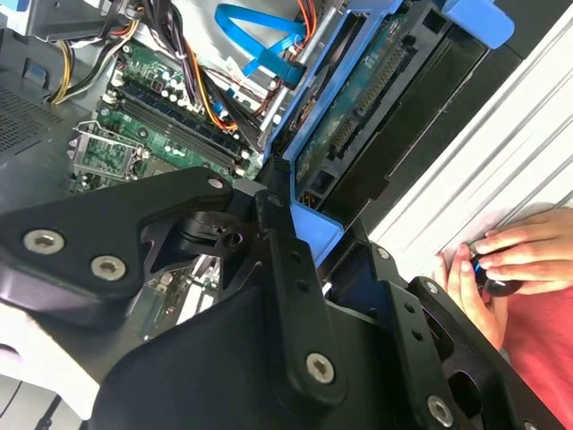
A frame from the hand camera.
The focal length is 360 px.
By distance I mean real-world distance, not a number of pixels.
For the log: distance between the point at (464, 287) and the point at (381, 120)? -> 41.2 centimetres
What is the distance between the point at (438, 406) and the point at (337, 250), measured point to point? -> 7.5 centimetres
closer one? the point at (464, 287) / the point at (332, 377) -> The point at (332, 377)
Is it the point at (438, 406) or the point at (537, 327) that's closer to the camera? -> The point at (438, 406)
Quick one: depth of the point at (482, 380)? -> 9.5 centimetres
quick check: the point at (381, 120) or the point at (337, 250) closer to cam? -> The point at (381, 120)
How distant is the point at (332, 377) from the point at (537, 327)? -> 66.4 centimetres
